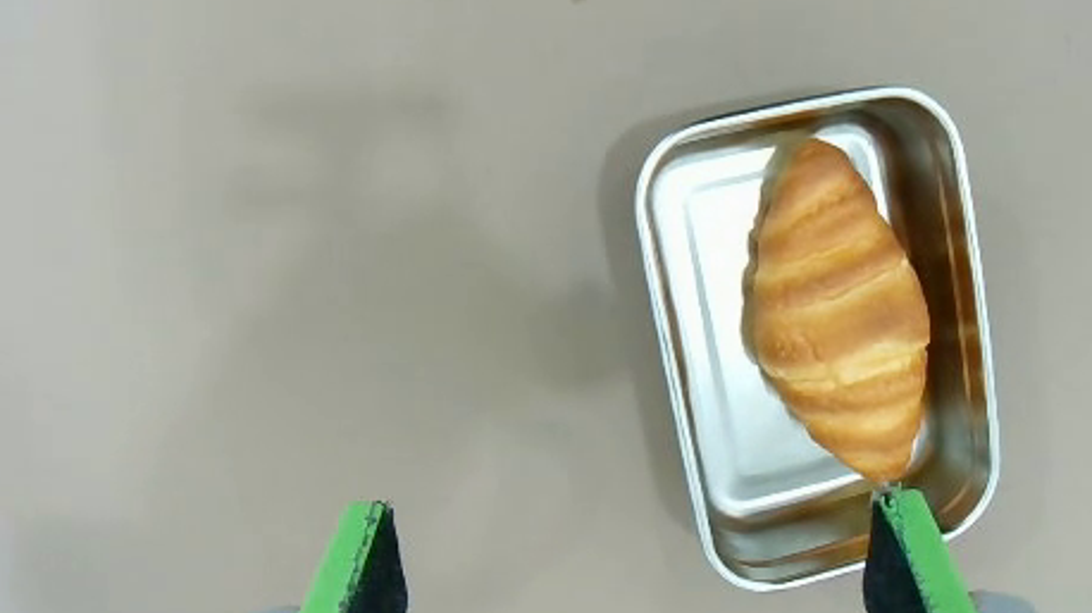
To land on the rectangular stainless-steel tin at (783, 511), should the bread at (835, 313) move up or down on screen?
down
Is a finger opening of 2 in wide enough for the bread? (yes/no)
no
